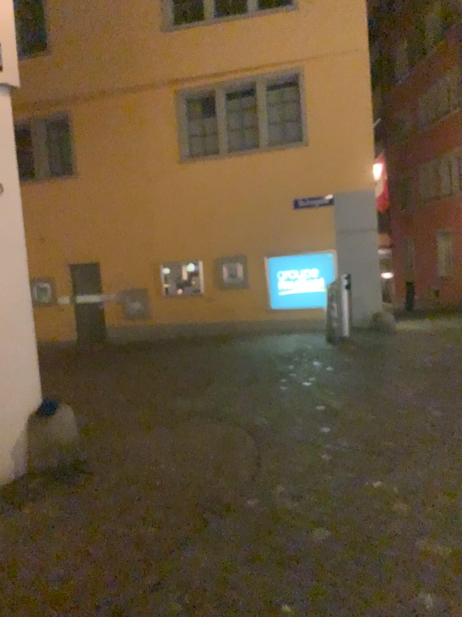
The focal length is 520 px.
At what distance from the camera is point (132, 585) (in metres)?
2.63

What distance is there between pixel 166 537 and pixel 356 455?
5.49 feet

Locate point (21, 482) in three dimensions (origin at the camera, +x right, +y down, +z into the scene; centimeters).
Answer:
(-156, 135, 389)

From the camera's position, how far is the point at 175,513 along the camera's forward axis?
3324 mm

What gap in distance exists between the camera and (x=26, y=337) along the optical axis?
4109 millimetres

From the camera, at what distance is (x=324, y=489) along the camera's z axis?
348 centimetres

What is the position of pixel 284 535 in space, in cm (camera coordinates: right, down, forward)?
(31, 132, 294)

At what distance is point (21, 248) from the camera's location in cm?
405

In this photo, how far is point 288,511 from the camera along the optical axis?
3225 millimetres

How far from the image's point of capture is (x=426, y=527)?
2887 mm

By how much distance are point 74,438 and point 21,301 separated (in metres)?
1.19

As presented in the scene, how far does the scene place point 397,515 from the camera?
3043mm

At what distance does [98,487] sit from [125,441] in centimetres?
90

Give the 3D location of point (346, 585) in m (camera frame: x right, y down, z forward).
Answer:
(0.55, 1.33, 2.44)

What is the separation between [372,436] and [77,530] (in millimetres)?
2477

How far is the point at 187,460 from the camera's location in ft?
13.7
